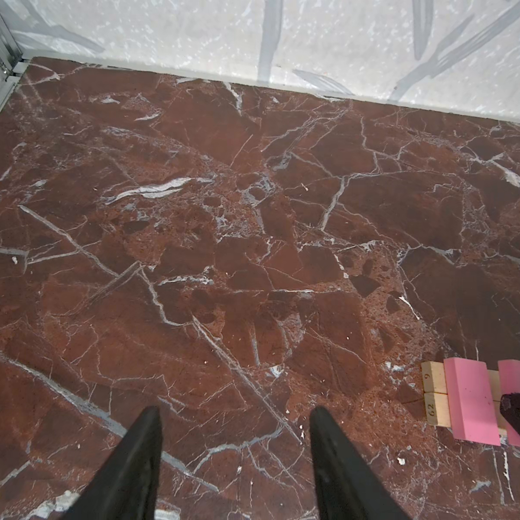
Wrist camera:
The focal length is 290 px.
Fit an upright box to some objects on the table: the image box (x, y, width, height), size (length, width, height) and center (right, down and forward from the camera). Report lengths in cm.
wooden block: [424, 392, 28, 36]; [2.4, 1.6, 1.5]; [15.5, 12.4, 27.0] cm
wooden block: [421, 361, 26, 33]; [2.4, 1.5, 1.5]; [15.8, 10.1, 28.1] cm

